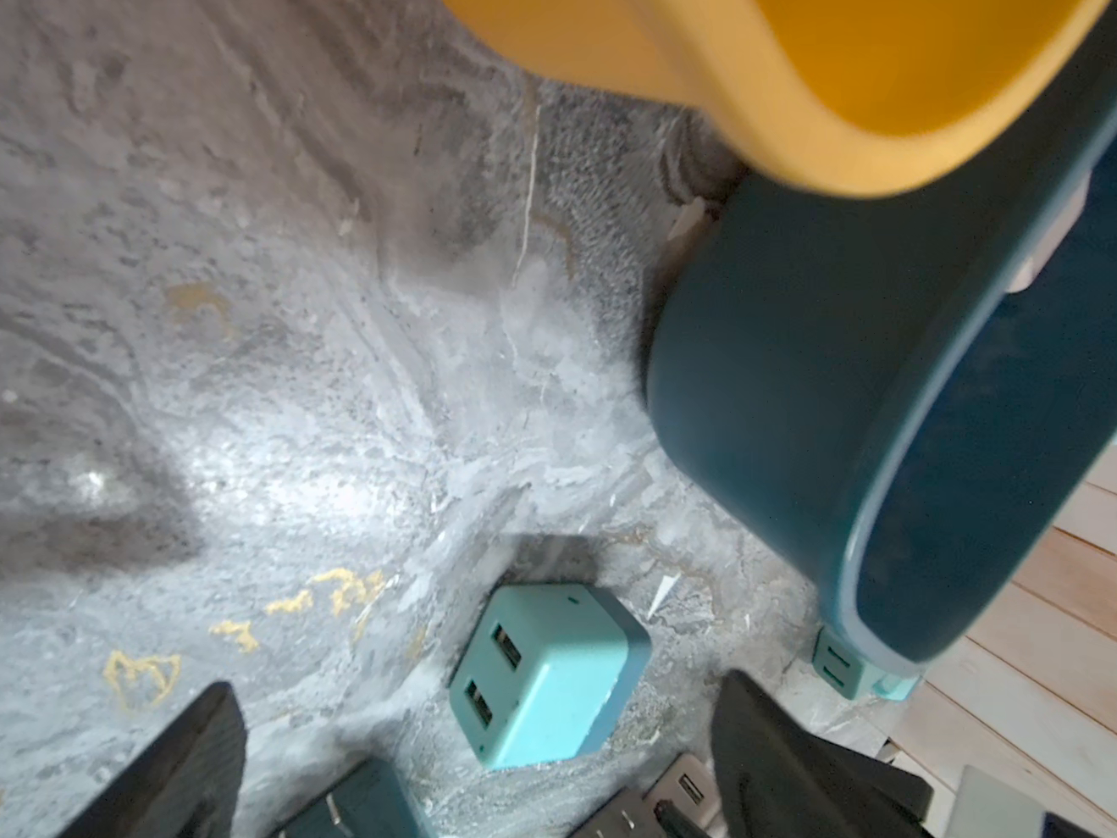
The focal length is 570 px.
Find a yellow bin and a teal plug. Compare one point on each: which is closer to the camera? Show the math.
Yellow bin: pixel (861, 2), depth: about 8.5 cm
Teal plug: pixel (556, 655), depth: about 14.4 cm
Depths: 8.5 < 14.4
Answer: yellow bin
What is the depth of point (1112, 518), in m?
0.544
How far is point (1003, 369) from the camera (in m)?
0.197
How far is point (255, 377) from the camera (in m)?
0.102
